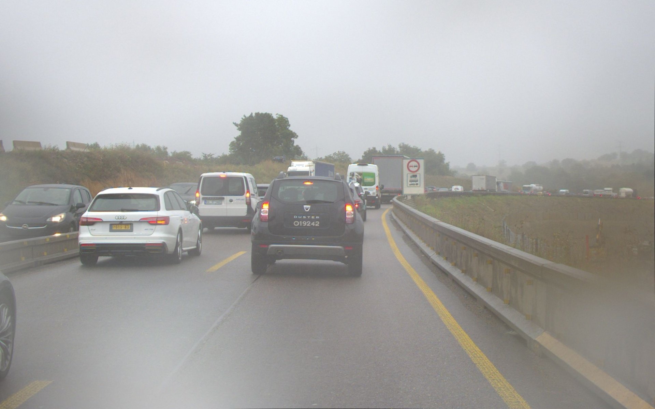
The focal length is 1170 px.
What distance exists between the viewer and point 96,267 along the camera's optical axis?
2004 cm

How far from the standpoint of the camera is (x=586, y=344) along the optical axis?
29.9 ft

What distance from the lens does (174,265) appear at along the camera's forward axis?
2025 cm

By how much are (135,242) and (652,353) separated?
14.1 m

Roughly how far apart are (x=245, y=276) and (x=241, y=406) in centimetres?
1012

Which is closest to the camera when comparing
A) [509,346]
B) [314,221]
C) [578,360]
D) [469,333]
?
[578,360]

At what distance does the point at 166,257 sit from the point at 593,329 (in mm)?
12535

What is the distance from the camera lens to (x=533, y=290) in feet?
37.9

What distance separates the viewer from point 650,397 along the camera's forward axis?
7.18 m

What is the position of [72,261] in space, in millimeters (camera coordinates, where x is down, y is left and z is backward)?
(1047, 4346, -20094)

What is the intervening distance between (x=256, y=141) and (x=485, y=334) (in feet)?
23.3

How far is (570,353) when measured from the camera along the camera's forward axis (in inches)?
371

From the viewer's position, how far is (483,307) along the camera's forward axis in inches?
574

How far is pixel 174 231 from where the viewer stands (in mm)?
20304

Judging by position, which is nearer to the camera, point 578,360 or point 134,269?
point 578,360

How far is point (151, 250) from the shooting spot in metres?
20.1

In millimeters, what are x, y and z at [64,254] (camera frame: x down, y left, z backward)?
(912, 4438, -19913)

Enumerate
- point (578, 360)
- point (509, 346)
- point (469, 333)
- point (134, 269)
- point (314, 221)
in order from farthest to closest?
point (134, 269), point (314, 221), point (469, 333), point (509, 346), point (578, 360)

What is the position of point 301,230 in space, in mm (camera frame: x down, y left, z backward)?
(470, 367, -18124)

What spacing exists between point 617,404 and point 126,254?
13554 mm

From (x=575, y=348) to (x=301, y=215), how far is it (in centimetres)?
899

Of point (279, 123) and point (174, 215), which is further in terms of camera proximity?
point (174, 215)
